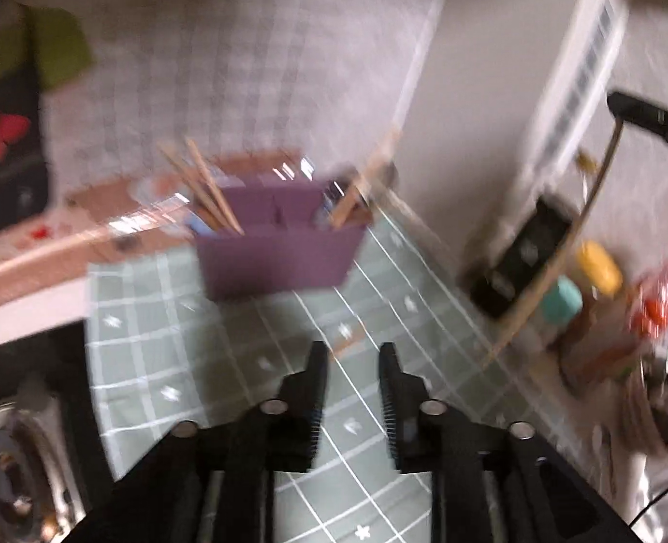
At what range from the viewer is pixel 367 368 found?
0.30 m

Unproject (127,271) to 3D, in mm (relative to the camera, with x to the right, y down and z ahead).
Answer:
(-260, 0, 310)

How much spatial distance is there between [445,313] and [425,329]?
41 mm

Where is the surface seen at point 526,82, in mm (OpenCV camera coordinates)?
(205, -206, 223)

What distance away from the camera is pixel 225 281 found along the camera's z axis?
301 mm

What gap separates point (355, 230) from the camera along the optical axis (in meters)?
0.30

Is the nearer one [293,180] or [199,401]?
[199,401]

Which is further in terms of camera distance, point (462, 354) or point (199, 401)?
point (462, 354)

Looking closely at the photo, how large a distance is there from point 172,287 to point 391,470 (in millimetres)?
308

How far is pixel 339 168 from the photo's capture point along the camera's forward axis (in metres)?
0.43

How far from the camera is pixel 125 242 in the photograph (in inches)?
12.00

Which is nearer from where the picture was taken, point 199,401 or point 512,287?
point 199,401

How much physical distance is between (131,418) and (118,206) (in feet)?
0.77

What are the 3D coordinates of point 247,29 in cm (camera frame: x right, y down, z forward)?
(-9.2, -24.4, 21.8)

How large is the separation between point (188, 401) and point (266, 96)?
32.9 centimetres

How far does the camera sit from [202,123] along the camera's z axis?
0.28m

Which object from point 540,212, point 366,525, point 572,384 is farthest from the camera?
point 572,384

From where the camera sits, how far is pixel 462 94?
0.30m

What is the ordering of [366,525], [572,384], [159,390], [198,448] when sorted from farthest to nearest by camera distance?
[572,384], [159,390], [366,525], [198,448]

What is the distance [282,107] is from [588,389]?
1.925 ft

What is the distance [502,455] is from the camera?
6.0 centimetres

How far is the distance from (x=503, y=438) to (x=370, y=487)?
210 mm

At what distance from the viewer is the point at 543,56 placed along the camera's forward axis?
0.19 meters
